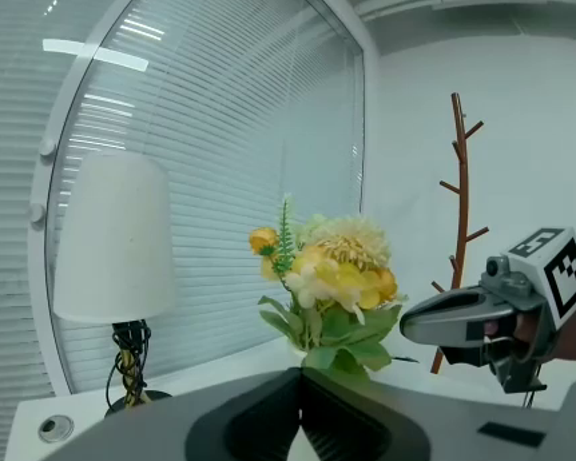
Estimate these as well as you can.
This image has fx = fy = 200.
**Question:** What's the depth to point (136, 107) in cm?
**Answer:** 33 centimeters

**Question:** How much deeper does point (382, 219) sit in the image than point (265, 162) in cm?
**Answer:** 39 centimeters

**Question:** Answer this for the image: point (131, 155) closer to the camera than point (348, 169)? Reply YES or NO.
**Answer:** YES

**Question:** Along the viewing direction, how far away is point (166, 329) in cm?
**Answer:** 35 centimeters

**Question:** Depth estimate for point (292, 122), please. Measure in cm.
**Answer:** 63 centimeters

**Question:** I need the actual distance from point (166, 329) to point (382, 219), not the on-screen one. Measure in cm.
**Answer:** 96 centimeters

